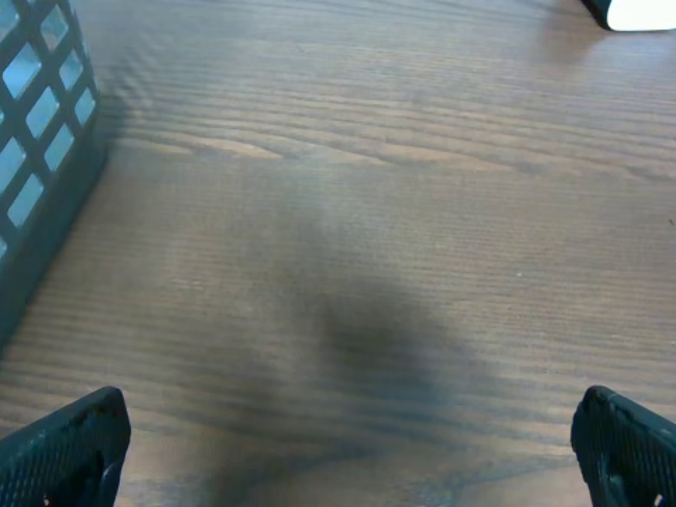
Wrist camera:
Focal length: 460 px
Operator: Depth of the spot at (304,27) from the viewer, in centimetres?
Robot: 39.9 centimetres
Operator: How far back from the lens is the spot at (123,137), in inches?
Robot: 12.2 inches
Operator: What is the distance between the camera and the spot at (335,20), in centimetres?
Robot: 40.7 centimetres
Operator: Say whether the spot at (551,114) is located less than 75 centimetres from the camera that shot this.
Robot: yes
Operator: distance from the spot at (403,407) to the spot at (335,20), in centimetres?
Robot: 34.2 centimetres
